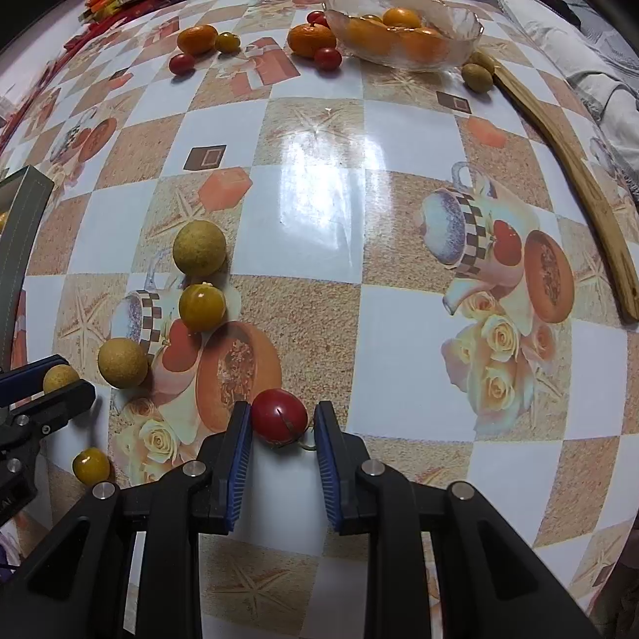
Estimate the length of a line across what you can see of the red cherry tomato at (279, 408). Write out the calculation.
True size ~ 2.2 cm
Edge pixels: (279, 388), (279, 444)
Apparent size = 444 - 388 = 56 px
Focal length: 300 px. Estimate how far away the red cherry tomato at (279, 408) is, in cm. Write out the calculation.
Distance from the camera = focal length * true size / apparent size = 300 * 2.2 / 56 = 11.8 cm
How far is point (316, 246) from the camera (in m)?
0.138
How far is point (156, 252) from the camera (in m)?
0.154
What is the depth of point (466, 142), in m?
0.131
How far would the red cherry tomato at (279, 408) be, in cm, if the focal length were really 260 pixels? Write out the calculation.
Distance from the camera = focal length * true size / apparent size = 260 * 2.2 / 56 = 10.2 cm
